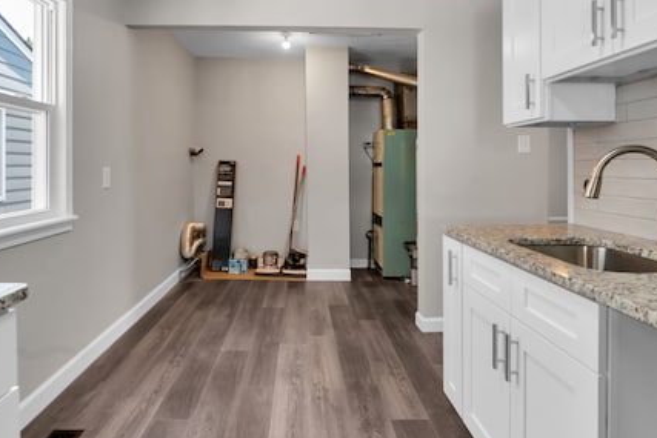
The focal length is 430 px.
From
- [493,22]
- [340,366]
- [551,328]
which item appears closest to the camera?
[551,328]

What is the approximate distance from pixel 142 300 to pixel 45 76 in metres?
1.88

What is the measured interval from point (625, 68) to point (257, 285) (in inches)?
141

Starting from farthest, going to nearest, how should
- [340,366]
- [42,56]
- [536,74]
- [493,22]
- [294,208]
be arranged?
1. [294,208]
2. [493,22]
3. [340,366]
4. [42,56]
5. [536,74]

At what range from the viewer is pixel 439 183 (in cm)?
315

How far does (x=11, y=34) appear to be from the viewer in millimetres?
1955

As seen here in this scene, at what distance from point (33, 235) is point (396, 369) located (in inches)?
79.7

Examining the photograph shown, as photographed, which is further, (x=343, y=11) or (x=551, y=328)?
(x=343, y=11)

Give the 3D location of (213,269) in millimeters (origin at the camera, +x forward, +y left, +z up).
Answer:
(4817, 1290, -553)

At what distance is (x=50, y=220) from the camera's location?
2.11 metres

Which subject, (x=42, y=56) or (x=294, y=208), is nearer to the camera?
(x=42, y=56)

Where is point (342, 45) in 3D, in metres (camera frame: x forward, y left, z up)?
(4.33, -0.14, 1.80)

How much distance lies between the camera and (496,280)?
1.58 metres

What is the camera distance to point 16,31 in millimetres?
1981

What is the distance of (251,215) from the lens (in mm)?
5051

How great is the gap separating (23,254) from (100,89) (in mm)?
1189

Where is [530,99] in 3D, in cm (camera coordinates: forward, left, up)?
(188, -89, 53)

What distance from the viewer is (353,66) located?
185 inches

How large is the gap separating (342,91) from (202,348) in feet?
9.37

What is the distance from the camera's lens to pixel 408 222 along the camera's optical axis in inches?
183

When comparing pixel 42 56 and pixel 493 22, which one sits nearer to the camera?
pixel 42 56

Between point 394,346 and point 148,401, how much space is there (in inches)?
59.9

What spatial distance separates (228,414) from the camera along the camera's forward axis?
82.0 inches
